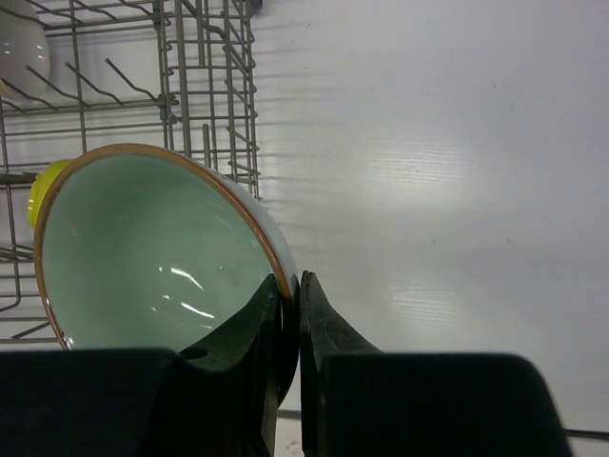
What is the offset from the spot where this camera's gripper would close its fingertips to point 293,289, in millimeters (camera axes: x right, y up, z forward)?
(1, -1, -20)

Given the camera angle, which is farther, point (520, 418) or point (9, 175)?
point (9, 175)

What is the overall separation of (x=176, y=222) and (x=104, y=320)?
58 millimetres

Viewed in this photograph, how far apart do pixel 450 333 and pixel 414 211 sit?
6.48 inches

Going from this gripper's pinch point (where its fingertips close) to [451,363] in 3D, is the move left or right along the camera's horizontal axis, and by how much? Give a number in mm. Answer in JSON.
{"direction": "right", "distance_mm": 18}

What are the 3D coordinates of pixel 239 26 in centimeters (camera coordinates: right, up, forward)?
(-8.2, 24.9, 45.4)

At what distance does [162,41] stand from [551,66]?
470 millimetres

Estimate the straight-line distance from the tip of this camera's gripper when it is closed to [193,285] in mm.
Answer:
62

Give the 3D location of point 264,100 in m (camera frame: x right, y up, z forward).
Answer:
(-0.054, 0.165, 0.474)

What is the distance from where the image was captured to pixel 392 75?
1.508ft

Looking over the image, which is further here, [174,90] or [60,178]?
[174,90]

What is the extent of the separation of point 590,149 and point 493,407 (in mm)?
546

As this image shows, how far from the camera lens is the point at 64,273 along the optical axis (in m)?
0.164

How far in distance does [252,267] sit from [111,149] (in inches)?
2.91

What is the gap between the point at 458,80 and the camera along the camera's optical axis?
454mm

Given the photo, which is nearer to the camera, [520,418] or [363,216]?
[520,418]

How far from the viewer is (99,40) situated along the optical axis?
46.7 centimetres

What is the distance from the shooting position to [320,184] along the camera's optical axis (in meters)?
0.478

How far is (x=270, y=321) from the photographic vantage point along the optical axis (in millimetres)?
94

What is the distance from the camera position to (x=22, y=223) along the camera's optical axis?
490 millimetres

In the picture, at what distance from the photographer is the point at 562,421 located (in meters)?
0.480

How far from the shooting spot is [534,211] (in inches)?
18.17

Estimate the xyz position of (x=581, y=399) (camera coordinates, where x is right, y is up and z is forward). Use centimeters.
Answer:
(35.3, -21.5, 47.7)

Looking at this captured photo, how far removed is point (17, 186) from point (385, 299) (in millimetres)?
505

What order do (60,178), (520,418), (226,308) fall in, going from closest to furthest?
1. (520,418)
2. (60,178)
3. (226,308)

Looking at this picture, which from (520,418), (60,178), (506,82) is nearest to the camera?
(520,418)

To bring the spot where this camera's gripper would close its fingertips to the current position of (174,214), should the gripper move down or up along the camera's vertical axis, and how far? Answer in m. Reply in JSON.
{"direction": "up", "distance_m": 0.027}
